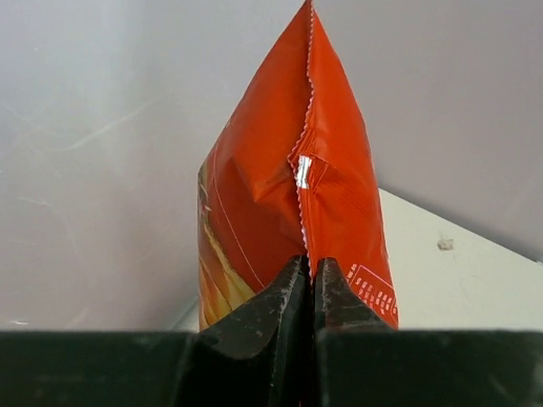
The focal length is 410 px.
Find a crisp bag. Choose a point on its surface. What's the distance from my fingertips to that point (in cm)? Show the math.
Where the fingertips would meet: at (313, 266), depth ≈ 14.9 cm
Crisp bag: at (288, 189), depth ≈ 13.8 cm
Ahead = object depth - fingertip depth = 13.8 - 14.9 = -1.1 cm
Right of the fingertips ≈ -0.8 cm
Down from the fingertips ≈ -2.7 cm
Total distance = √(ahead² + right² + down²) = √((-1.1)² + (-0.8)² + (-2.7)²) = 3.0 cm
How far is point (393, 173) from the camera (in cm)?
73.3
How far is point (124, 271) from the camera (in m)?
0.49
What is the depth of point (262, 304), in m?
0.10
